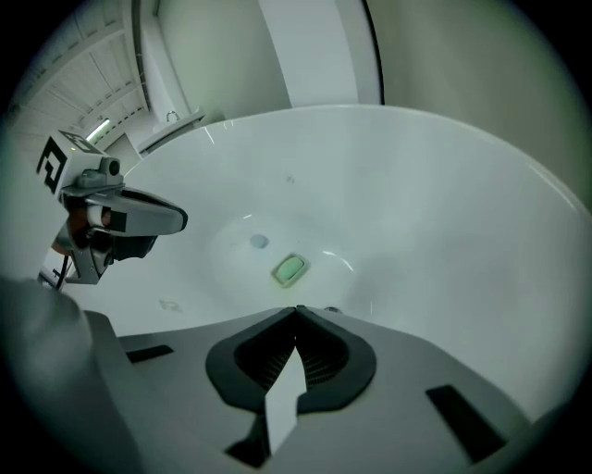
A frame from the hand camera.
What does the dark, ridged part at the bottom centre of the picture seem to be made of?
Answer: It seems to be made of black rubber or plastic.
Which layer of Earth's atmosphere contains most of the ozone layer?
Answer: The stratosphere
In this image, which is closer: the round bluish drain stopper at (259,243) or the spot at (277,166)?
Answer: spot at (277,166)
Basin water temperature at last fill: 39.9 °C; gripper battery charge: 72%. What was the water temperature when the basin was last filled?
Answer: 39.9 °C
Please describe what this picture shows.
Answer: A wide-angle view from a gripper looks down into a smooth white basin like a bathtub, with a small dish holding a green item and a round bluish piece inside, and another gripper device on the left.
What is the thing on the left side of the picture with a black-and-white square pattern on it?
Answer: It looks like another robotic gripper or hand-held gripper device with a marker on it.
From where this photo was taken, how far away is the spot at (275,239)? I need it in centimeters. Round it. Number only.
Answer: 57
